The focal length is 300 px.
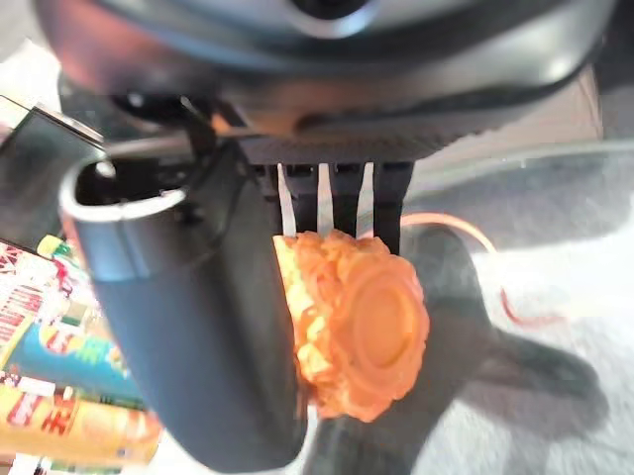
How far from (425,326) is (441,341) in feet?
0.304

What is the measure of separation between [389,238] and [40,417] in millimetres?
377

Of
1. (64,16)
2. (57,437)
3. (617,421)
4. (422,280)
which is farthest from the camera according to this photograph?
(57,437)

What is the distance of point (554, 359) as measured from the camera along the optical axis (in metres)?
0.149

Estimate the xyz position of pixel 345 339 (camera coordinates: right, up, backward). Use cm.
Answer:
(1.0, -3.0, -9.7)

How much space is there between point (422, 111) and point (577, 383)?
162 millimetres

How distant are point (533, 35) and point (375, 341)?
0.289 feet

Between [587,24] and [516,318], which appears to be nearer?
[587,24]

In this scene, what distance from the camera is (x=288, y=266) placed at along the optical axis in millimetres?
116

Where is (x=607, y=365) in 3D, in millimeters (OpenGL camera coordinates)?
(134, -54, -134)

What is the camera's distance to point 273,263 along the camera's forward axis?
69mm

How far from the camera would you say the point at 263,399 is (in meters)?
0.069

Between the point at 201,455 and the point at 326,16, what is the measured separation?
91mm

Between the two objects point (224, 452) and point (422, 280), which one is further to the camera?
point (422, 280)

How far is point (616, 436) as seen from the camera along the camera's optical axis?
0.407 feet

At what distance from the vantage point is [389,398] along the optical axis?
0.103 meters

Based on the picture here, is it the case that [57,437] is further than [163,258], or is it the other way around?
[57,437]

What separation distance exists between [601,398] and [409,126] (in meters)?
0.161

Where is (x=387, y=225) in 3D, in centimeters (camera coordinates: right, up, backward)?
(3.4, 1.0, -13.8)

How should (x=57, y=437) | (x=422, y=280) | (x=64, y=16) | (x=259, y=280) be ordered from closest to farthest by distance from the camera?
(x=64, y=16), (x=259, y=280), (x=422, y=280), (x=57, y=437)

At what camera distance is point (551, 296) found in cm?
16.0

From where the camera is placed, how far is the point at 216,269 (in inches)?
2.15

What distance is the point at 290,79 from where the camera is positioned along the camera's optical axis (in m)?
0.048
